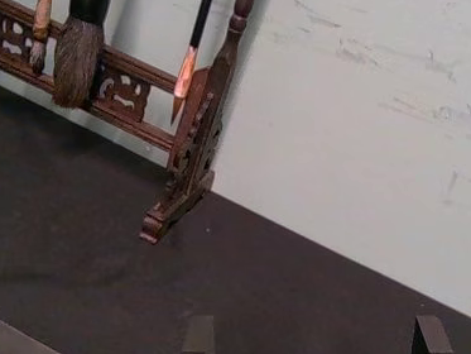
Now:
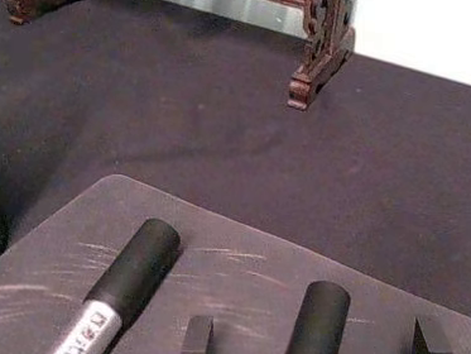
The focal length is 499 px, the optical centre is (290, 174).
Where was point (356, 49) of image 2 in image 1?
[213, 189]
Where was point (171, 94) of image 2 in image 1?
[25, 210]
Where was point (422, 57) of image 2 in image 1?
[268, 207]
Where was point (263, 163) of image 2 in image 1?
[103, 296]
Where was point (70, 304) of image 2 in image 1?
out of view
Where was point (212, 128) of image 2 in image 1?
[61, 252]
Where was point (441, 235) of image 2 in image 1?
out of view
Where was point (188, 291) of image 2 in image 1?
out of view
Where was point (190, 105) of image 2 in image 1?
[42, 225]
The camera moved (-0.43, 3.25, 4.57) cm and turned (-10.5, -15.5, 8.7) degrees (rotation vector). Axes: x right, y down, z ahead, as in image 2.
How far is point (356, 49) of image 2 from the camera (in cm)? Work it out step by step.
In image 1: (213, 189)
Lens distortion: small
With the camera's turn undone = (213, 189) rotated by (10.5, 15.5, -8.7) degrees = (345, 98)
Shift in y = 98 - 49 = 49 px
Pixels from centre = 98 - 174 = -76 px
Depth = (focal length * move down - pixels from centre * move ahead) / shift = (499 * 3.25 - (-76) * 4.57) / 49 = (1621.75 - (-347.32)) / 49 = 1969.07 / 49 = 40.2 cm
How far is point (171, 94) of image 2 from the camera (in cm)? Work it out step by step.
In image 1: (25, 210)
Lens distortion: small
With the camera's turn undone = (25, 210) rotated by (10.5, 15.5, -8.7) degrees = (181, 145)
Shift in y = 145 - 94 = 51 px
Pixels from centre = 145 - 174 = -29 px
Depth = (focal length * move down - pixels from centre * move ahead) / shift = (499 * 3.25 - (-29) * 4.57) / 51 = (1621.75 - (-132.53)) / 51 = 1754.28 / 51 = 34.4 cm
